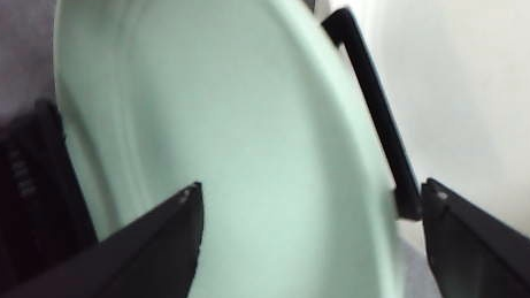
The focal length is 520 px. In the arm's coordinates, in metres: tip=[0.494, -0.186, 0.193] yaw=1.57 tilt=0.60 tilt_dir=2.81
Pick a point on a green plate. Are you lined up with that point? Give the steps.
Green plate: at (198, 74)
Going straight down, the gripper lands at: (282, 199)
Error right in the image ≈ -0.029 m
Error up in the image ≈ 0.047 m
Image right, in the arm's axes = (cos(yaw), sin(yaw)) = (cos(1.57), sin(1.57)) = (0.001, 1.000)
Image up, in the arm's axes = (-sin(yaw), cos(yaw)) = (-1.000, 0.001)
Move = error right * image right + error up * image up = -0.029 * (0.001, 1.000) + 0.047 * (-1.000, 0.001) = (-0.047, -0.029) m
New position = tip + move = (0.494, -0.186) + (-0.047, -0.029) = (0.447, -0.215) m
Length of the move = sqrt((-0.047)^2 + (-0.029)^2) = 0.055 m
Lined up (within 0.02 m)? 0.055 >= 0.02, so no
